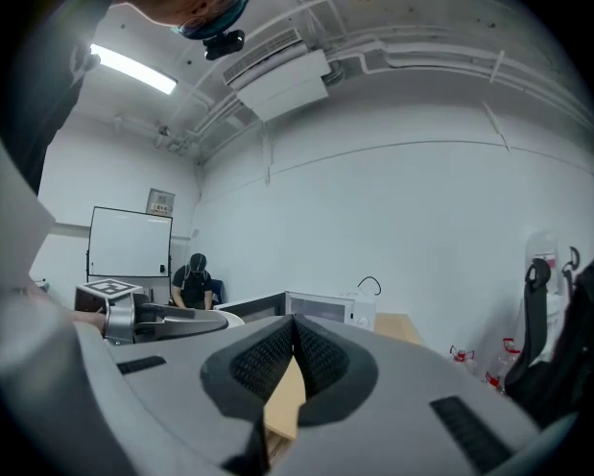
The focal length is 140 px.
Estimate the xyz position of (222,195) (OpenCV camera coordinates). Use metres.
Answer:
(-1.058, -0.608, 1.879)

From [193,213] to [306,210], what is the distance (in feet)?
6.794

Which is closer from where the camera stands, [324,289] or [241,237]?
[324,289]

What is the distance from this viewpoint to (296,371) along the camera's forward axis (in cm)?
38.4

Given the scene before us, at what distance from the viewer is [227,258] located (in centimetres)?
165.4

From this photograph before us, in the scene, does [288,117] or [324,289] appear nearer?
[324,289]

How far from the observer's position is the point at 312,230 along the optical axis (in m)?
1.195

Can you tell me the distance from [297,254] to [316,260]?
180 mm

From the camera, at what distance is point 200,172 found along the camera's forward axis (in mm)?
2252

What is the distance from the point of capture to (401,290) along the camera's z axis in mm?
829

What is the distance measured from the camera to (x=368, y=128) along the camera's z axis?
41.54 inches

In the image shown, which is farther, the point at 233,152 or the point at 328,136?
the point at 233,152

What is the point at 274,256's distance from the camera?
4.379 feet

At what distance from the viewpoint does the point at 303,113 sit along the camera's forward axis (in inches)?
55.81

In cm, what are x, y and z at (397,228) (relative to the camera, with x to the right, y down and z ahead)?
(70.3, -6.6, 89.5)

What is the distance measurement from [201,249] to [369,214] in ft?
7.318

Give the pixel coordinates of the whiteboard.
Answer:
(131, 242)

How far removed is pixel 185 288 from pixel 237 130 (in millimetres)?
2270
